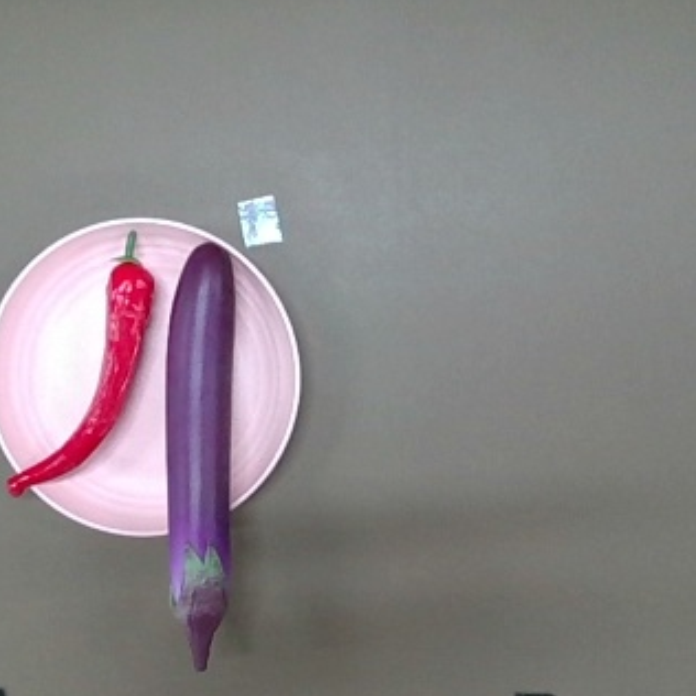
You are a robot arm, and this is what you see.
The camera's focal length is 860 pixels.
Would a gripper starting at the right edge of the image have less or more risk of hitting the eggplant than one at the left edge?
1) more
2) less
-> 2
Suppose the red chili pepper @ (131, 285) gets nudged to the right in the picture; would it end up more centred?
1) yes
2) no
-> 1
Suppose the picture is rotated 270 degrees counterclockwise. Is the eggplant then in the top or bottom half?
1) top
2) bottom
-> 1
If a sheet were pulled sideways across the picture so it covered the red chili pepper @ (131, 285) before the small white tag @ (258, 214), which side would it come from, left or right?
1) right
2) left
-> 2
